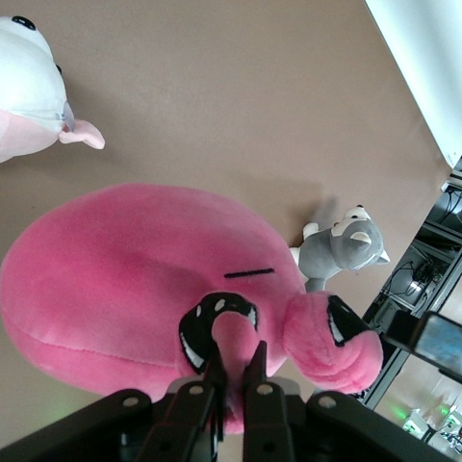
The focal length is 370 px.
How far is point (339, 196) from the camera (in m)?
0.88
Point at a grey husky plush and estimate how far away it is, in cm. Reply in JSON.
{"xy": [352, 244], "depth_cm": 74.1}
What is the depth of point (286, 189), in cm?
75.4
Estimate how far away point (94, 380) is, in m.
0.17
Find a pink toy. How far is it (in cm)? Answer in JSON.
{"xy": [137, 278], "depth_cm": 18.6}
